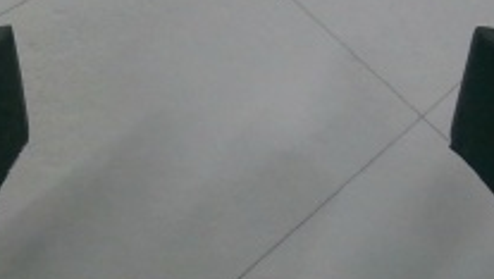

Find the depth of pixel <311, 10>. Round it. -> 0.14 m
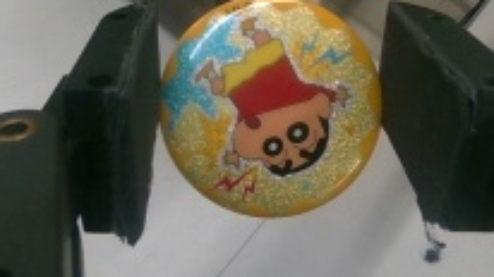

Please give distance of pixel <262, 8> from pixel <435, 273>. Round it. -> 0.14 m
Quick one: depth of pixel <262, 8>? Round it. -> 0.09 m
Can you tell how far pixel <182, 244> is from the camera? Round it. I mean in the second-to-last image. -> 0.12 m
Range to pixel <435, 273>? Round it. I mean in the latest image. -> 0.19 m
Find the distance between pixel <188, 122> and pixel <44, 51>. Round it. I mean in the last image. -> 0.14 m
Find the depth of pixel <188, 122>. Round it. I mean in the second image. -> 0.09 m
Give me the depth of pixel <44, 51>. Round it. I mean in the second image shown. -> 0.21 m
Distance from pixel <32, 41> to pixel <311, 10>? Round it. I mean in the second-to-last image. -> 0.08 m
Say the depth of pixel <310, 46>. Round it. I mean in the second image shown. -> 0.09 m
